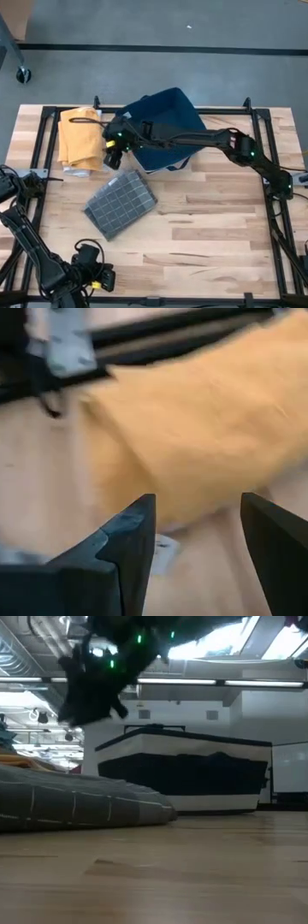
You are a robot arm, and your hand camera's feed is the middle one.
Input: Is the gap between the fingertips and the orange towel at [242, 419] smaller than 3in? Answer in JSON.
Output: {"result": false}
